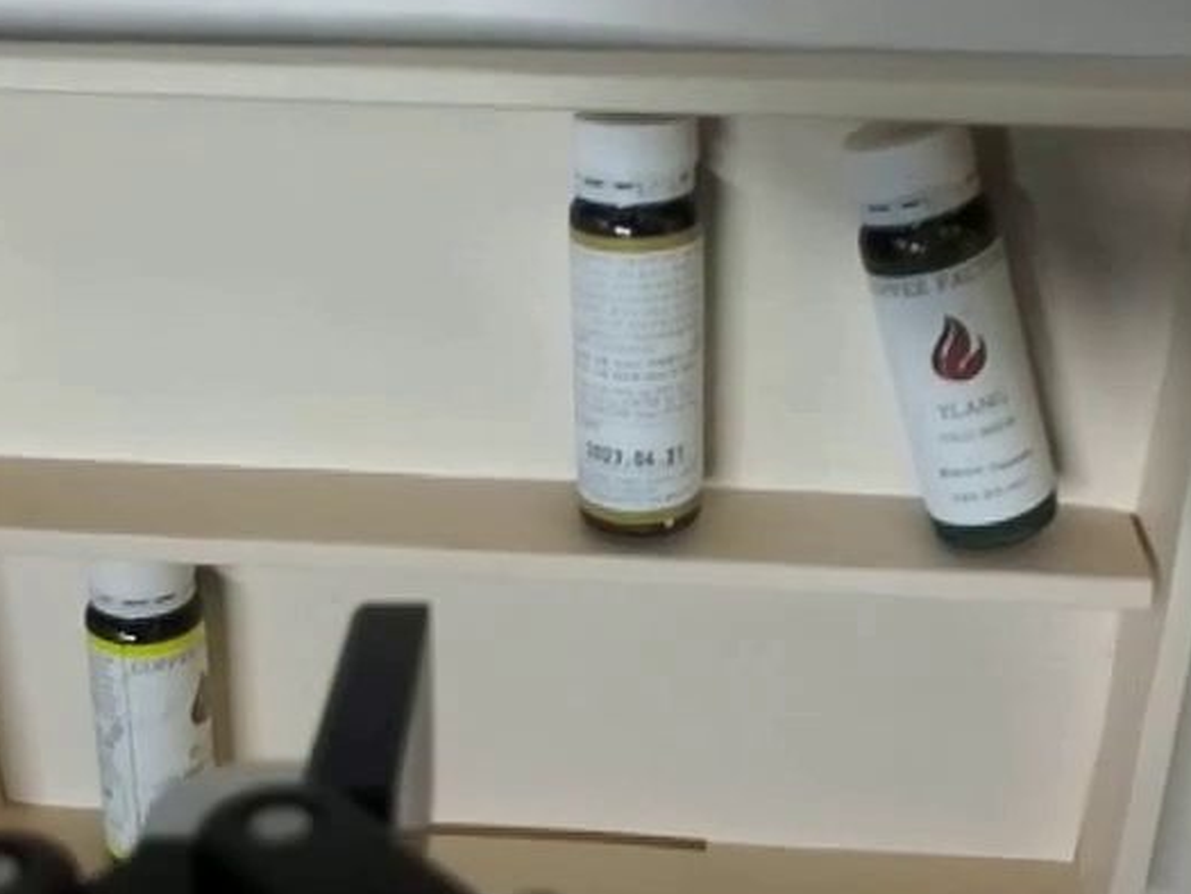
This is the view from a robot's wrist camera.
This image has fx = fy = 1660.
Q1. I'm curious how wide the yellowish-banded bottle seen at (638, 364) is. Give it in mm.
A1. 24 millimetres or so.

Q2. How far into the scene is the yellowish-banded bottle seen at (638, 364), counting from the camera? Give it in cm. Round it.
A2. It's roughly 29 centimetres from the lens.

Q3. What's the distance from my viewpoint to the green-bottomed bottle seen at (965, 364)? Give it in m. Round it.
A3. Looks like 0.29 metres.

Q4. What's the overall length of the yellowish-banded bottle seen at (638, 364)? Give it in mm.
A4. I'd put the yellowish-banded bottle seen at (638, 364) at 78 millimetres.

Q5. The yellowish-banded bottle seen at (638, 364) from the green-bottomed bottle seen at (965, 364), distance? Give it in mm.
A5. My estimate is 57 millimetres.

